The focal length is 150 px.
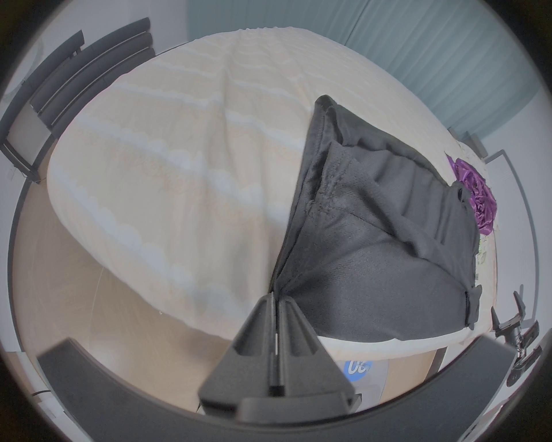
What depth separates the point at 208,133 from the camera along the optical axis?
119mm

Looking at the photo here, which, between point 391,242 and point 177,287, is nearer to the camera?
point 177,287

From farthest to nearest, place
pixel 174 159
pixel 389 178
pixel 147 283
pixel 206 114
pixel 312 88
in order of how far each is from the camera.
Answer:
pixel 312 88 > pixel 389 178 > pixel 206 114 > pixel 174 159 > pixel 147 283

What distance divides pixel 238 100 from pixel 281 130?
0.225 feet

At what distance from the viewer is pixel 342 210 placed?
122 mm

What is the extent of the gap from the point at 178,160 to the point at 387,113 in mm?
398

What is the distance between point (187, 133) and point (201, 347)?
0.184m

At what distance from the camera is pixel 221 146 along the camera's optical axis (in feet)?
0.385

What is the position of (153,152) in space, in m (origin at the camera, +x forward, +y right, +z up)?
(0.102, -0.107, 0.060)

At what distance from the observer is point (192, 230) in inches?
3.74

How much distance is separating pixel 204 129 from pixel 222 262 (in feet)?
0.396

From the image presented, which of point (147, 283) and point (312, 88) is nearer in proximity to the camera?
point (147, 283)

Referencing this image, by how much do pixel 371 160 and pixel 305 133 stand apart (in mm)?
86

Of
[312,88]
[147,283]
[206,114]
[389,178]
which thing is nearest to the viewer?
[147,283]

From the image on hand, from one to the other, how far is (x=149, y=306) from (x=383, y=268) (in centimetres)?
21.0

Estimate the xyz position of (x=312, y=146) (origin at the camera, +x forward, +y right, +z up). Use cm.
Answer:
(13.7, 3.6, 7.4)

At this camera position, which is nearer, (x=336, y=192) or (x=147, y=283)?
(x=147, y=283)

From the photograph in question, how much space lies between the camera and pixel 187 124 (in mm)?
118

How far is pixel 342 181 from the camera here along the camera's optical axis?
0.400 feet

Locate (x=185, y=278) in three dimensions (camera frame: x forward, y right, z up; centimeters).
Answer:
(8.8, -6.1, -3.8)

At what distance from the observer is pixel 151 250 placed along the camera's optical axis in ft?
0.281

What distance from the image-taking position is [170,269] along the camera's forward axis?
87 mm

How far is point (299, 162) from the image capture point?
0.130m
